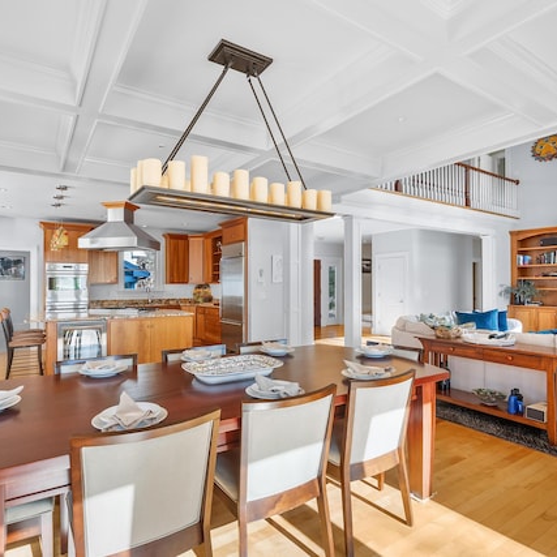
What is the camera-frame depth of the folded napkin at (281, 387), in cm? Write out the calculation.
Edge pixels: (254, 380), (302, 391)
True size across the view ≈ 22.1 cm
Apparent size = √((302 - 254)² + (391 - 380)²) = 49 px
Focal length ≈ 390 px
Distance = focal length × true size / apparent size = 390 × 22.1 / 49 = 175.9 cm
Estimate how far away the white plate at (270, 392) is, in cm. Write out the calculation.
Edge pixels: (244, 389), (302, 392)
True size across the view ≈ 25.9 cm
Apparent size = √((302 - 244)² + (392 - 389)²) = 58 px
Distance = focal length × true size / apparent size = 390 × 25.9 / 58 = 174.2 cm
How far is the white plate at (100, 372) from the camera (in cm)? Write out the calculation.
Edge pixels: (78, 370), (128, 369)
True size across the view ≈ 27.2 cm
Apparent size = √((128 - 78)² + (370 - 369)²) = 50 px
Distance = focal length × true size / apparent size = 390 × 27.2 / 50 = 212.2 cm
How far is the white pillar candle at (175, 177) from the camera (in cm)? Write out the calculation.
Edge pixels: (175, 160), (175, 189)
True size across the view ≈ 16.0 cm
Apparent size = 189 - 160 = 29 px
Distance = focal length × true size / apparent size = 390 × 16.0 / 29 = 215.2 cm
